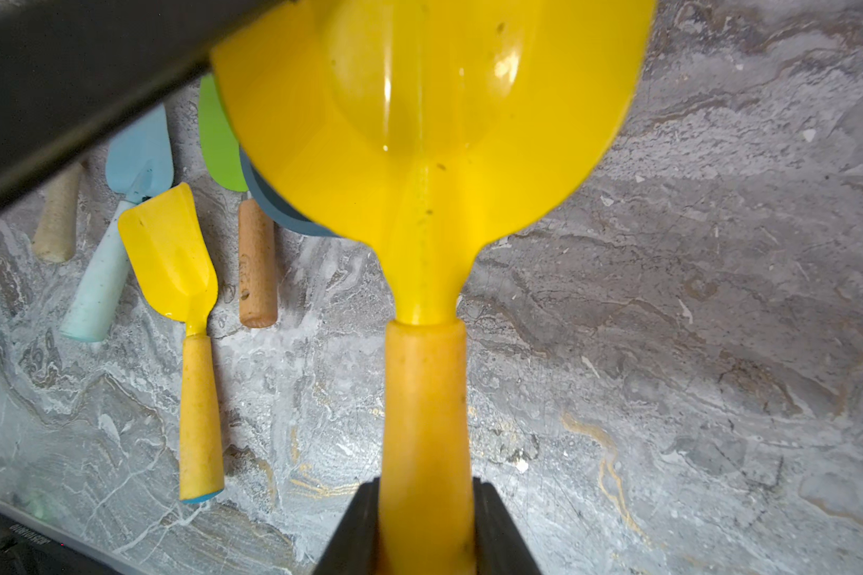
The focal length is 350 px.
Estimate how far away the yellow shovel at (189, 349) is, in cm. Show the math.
Actual size ≈ 19.7 cm
Edge pixels: (155, 197), (221, 489)
Apparent size = √((221 − 155)² + (489 − 197)²) = 299 px
Depth = focal length × actual size ÷ apparent size = 350 × 19.7 ÷ 299 = 23.1 cm
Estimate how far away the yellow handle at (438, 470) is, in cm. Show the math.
Actual size ≈ 1.7 cm
Edge pixels: (382, 470), (470, 470)
Apparent size = 470 − 382 = 88 px
Depth = focal length × actual size ÷ apparent size = 350 × 1.7 ÷ 88 = 6.8 cm
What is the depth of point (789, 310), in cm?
17.5
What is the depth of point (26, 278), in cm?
32.3
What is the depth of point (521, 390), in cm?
20.6
